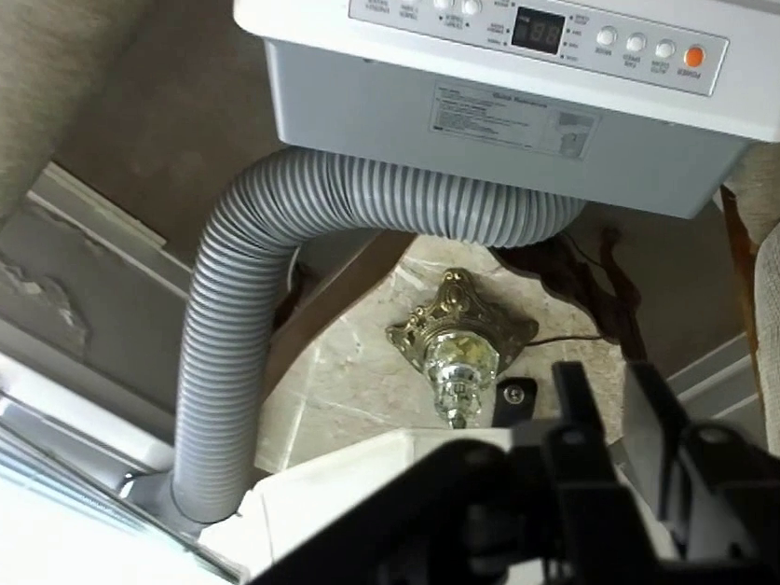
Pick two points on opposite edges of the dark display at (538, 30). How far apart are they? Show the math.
Actual size ≈ 4.0 cm
Edge pixels: (514, 25), (561, 36)
Size in the image = √((561 - 514)² + (36 - 25)²) = 48 px
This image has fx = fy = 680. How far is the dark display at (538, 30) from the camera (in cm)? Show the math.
Depth = focal length × actual size / size in the image = 680 × 4.0 / 48 = 56.7 cm
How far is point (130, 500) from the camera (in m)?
1.309
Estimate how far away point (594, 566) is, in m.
0.086
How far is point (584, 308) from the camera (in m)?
1.094
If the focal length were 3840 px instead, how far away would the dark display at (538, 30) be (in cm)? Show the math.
Depth = focal length × actual size / size in the image = 3840 × 4.0 / 48 = 320.0 cm
